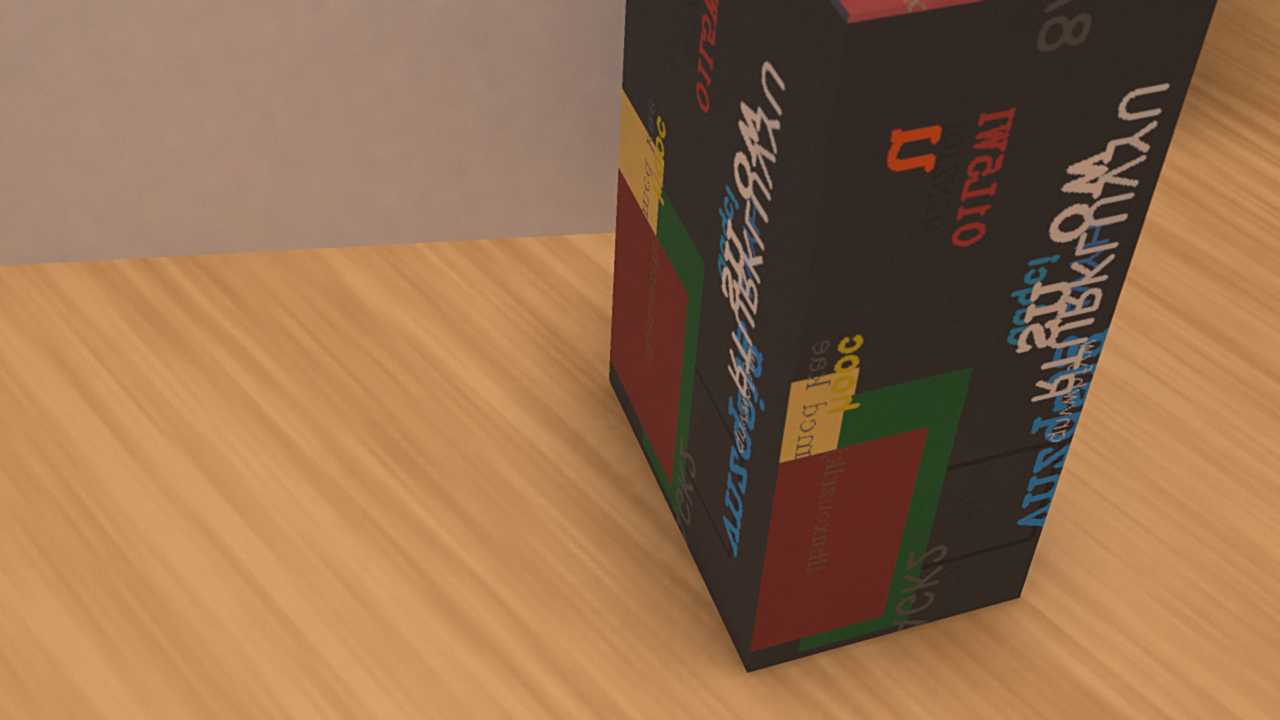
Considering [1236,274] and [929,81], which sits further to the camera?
[1236,274]

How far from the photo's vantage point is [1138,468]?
0.407m

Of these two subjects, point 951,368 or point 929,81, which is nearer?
point 929,81

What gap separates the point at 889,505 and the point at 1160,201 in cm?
19.2

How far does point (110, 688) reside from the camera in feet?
1.149

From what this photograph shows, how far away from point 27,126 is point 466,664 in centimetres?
17.3

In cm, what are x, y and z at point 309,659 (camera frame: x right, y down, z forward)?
(-7.0, 6.3, 35.7)

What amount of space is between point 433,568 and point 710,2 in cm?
14.7

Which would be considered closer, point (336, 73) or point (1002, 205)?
point (1002, 205)

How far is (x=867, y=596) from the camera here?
35.4 centimetres

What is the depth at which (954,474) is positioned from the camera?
0.334 meters

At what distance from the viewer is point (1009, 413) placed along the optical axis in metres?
0.326

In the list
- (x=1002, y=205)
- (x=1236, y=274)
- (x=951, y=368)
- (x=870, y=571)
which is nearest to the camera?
(x=1002, y=205)

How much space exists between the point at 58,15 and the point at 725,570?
0.199m

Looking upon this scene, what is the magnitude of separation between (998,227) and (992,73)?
0.112 feet

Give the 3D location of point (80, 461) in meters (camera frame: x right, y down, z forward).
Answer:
(-0.130, 0.024, 0.394)

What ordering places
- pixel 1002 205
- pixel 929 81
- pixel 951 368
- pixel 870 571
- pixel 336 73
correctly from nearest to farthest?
pixel 929 81
pixel 1002 205
pixel 951 368
pixel 870 571
pixel 336 73

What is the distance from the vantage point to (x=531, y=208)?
450 millimetres

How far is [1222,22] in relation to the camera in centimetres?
54.8

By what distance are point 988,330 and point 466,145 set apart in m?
0.174

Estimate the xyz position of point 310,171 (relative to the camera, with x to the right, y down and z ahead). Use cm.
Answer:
(-8.4, -4.8, 43.2)

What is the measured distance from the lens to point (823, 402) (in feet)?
0.997

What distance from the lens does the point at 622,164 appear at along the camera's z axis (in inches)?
14.51
